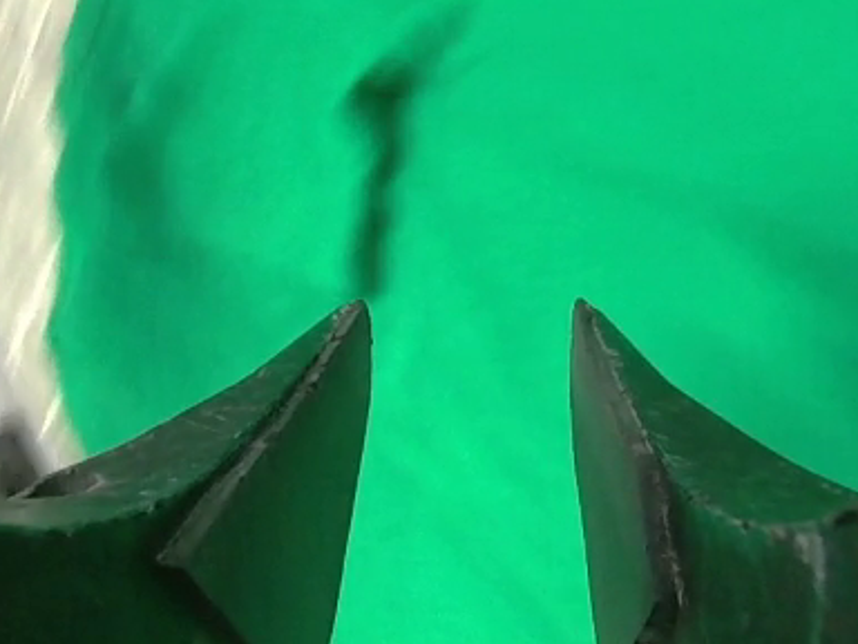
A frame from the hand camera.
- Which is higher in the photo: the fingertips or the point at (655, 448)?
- the fingertips
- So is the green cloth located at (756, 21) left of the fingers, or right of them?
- right
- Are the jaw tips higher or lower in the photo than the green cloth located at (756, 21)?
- lower
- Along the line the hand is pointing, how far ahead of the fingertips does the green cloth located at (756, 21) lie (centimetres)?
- 6.4cm
